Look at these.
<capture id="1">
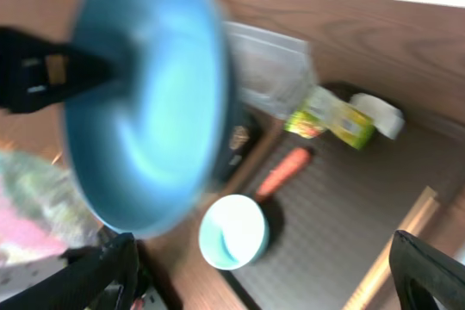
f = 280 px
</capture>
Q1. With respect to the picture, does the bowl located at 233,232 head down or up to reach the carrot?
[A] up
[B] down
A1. [A]

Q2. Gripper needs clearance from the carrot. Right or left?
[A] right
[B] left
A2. [B]

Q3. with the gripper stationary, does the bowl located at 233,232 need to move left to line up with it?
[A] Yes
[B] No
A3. [B]

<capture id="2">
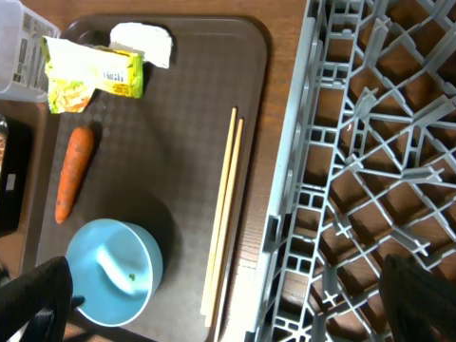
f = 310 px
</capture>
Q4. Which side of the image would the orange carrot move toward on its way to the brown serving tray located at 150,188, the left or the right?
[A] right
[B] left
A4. [A]

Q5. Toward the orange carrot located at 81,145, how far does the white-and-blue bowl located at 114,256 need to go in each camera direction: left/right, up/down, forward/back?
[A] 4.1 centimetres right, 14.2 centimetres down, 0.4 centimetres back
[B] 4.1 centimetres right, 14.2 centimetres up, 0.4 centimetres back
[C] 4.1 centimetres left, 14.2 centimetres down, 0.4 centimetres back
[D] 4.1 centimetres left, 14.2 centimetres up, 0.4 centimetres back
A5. [D]

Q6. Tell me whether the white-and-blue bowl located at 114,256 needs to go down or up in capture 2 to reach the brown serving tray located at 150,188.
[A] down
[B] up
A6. [B]

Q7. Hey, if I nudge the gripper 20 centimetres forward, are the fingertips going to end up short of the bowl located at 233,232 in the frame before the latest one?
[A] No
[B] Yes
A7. [B]

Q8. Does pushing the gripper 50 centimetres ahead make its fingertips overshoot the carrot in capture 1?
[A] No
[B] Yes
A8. [B]

